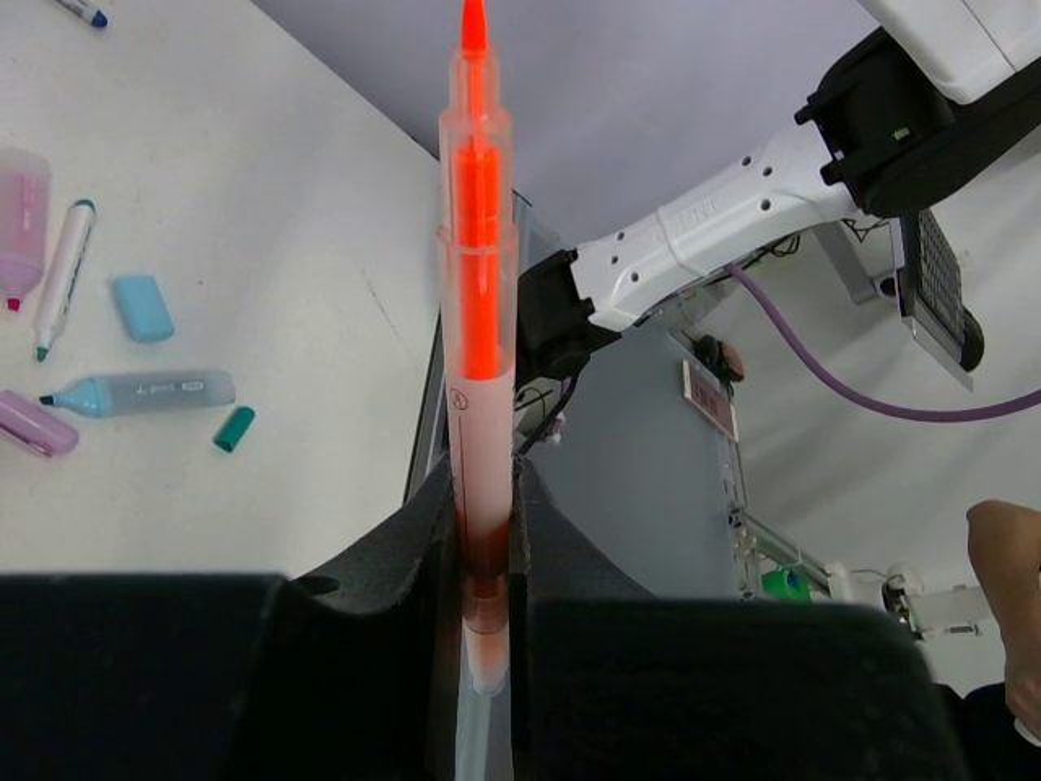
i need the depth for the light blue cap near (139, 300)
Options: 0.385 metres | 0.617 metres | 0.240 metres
0.385 metres
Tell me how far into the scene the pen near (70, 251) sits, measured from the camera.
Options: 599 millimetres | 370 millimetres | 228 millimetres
370 millimetres
